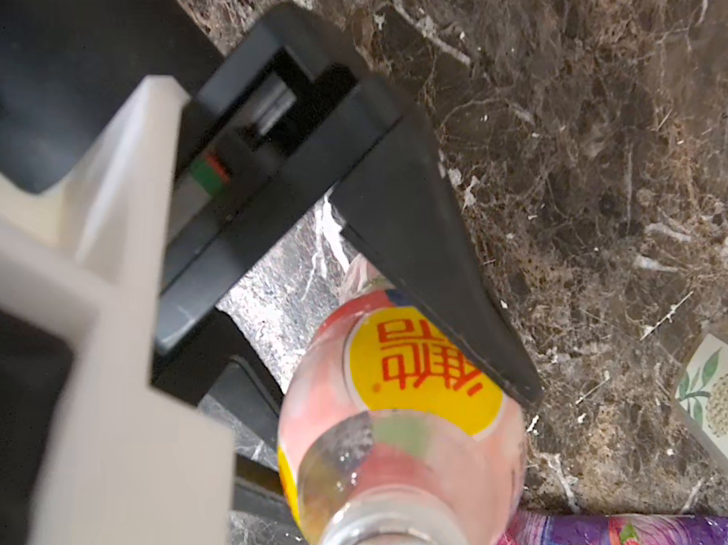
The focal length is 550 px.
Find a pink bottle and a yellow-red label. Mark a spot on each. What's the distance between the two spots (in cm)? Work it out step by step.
Pink bottle: pixel (400, 432), depth ≈ 11.9 cm
Yellow-red label: pixel (410, 371), depth ≈ 12.7 cm
Difference in the image plane ≈ 1.2 cm
Depth difference = 12.7 − 11.9 = 0.8 cm
Straight-line distance = √(difference in the image plane² + depth difference²) = √(1.2² + 0.8²) = 1.4 cm
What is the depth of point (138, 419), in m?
0.060
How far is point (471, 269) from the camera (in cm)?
12.0
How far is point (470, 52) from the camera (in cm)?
25.7
